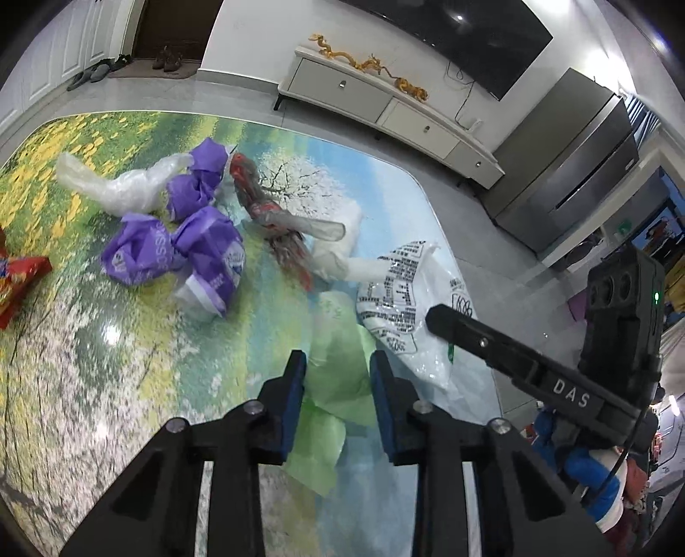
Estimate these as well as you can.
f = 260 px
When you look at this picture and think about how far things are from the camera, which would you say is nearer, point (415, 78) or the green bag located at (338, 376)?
the green bag located at (338, 376)
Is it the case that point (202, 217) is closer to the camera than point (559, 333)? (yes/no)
yes
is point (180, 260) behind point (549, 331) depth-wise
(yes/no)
no
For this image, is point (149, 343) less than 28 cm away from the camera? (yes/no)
yes
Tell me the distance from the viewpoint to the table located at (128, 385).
9.8 cm
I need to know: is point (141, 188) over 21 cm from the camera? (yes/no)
no
